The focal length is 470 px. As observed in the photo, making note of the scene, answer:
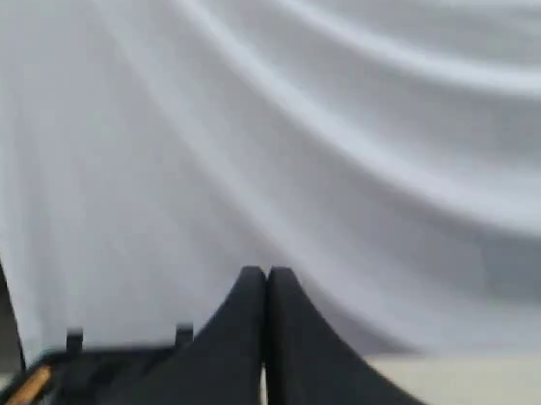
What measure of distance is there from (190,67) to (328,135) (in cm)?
21.7

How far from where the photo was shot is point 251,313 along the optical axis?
0.09 metres

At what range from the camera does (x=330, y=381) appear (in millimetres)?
70

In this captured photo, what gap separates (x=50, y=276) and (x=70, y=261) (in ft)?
0.17

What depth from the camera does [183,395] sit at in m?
0.06

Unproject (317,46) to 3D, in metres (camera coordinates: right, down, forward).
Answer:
(0.063, -0.207, 0.627)

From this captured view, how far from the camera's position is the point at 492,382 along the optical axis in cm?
59.6

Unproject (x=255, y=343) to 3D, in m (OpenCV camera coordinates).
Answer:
(-0.003, 0.024, 0.081)

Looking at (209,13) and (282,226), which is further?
(282,226)

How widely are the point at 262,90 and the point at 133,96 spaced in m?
0.20

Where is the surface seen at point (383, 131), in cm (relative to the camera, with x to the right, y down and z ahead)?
(16.0, -10.1, 67.7)

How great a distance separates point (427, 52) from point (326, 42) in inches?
5.12

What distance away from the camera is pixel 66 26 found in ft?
2.11

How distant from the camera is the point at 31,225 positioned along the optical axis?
80.7cm

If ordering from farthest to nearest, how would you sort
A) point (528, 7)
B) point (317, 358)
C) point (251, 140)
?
point (251, 140), point (528, 7), point (317, 358)

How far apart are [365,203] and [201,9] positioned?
0.36 metres

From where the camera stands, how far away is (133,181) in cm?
75.9

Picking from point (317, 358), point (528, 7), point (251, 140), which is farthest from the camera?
point (251, 140)

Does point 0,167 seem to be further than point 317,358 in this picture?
Yes

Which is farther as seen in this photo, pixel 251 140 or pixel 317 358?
pixel 251 140

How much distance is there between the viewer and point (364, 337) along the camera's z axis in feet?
2.56

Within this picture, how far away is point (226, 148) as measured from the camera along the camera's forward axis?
0.72m
